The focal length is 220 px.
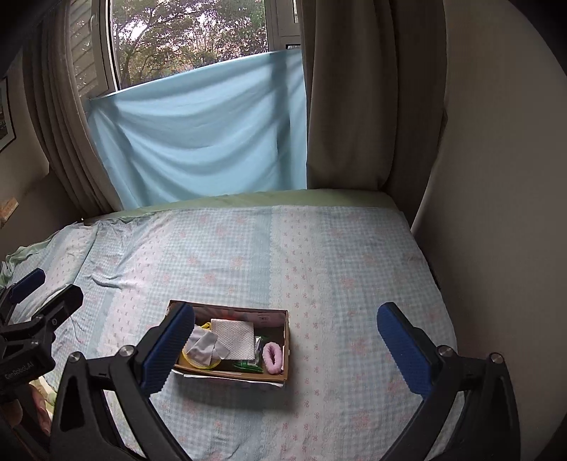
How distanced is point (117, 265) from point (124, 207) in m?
0.66

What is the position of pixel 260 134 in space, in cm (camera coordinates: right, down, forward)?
(-11.6, -53.4, 97.6)

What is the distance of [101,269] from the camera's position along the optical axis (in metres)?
0.72

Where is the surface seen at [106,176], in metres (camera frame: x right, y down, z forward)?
(-1.040, -0.391, 0.916)

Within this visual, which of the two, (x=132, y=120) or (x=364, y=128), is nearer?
(x=364, y=128)

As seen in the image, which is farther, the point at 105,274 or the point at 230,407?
the point at 105,274

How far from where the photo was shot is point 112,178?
0.99m

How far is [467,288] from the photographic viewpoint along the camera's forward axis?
57.5cm

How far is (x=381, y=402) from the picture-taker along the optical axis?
1.248 ft

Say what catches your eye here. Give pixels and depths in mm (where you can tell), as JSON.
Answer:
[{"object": "white textured cloth", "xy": [234, 337], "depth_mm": 479}, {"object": "green packet", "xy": [248, 365], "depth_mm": 456}, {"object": "pink fluffy hair tie", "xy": [273, 356]}, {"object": "cardboard box", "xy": [227, 375], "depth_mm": 385}, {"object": "grey cloth", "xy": [204, 346], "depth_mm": 453}]

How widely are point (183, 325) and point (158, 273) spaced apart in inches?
28.55

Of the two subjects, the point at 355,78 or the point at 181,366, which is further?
the point at 355,78

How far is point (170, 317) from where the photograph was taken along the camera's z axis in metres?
0.09

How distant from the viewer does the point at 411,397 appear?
0.37 m

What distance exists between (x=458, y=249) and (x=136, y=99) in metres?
1.63

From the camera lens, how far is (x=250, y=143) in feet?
3.32

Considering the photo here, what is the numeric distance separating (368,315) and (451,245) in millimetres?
489

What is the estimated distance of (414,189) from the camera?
858 millimetres
